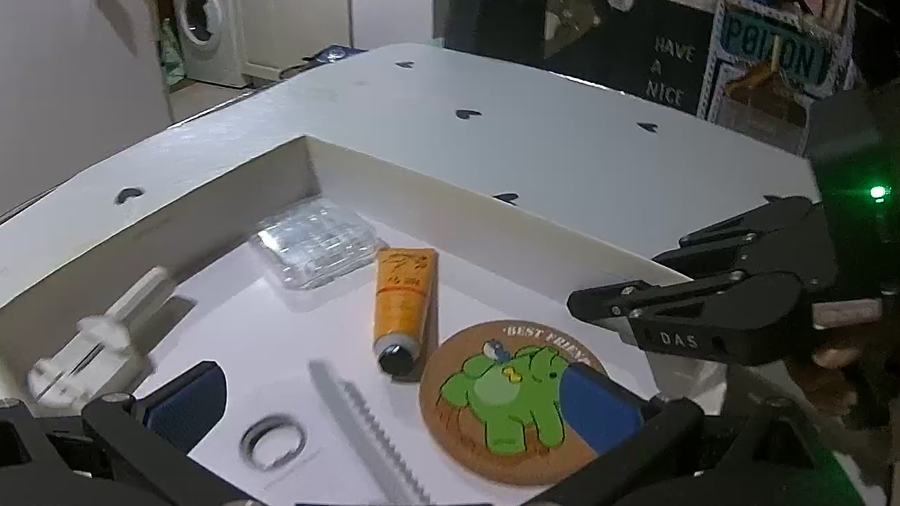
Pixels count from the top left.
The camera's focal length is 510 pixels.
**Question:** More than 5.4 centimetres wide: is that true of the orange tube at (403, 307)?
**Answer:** No.

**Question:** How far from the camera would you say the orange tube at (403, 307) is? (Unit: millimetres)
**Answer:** About 270 millimetres.

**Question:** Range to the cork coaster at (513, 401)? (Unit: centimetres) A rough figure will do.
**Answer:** About 23 centimetres.

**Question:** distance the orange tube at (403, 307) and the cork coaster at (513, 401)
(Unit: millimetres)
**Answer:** About 77 millimetres.

